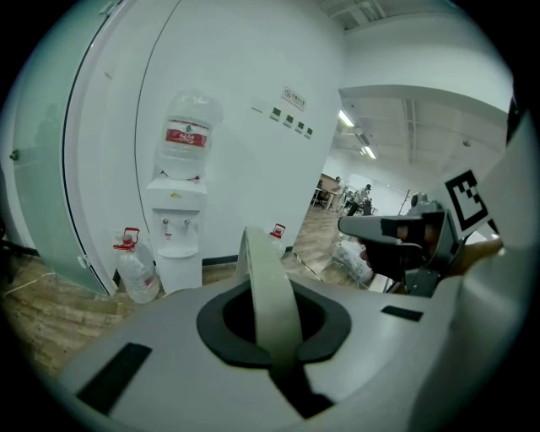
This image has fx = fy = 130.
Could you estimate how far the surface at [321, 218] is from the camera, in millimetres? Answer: 3411
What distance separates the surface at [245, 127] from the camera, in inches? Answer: 28.2
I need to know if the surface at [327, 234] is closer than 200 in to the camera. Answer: yes
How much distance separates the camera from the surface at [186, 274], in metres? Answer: 0.679
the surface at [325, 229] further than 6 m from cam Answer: no
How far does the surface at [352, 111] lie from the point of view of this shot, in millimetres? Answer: 2365
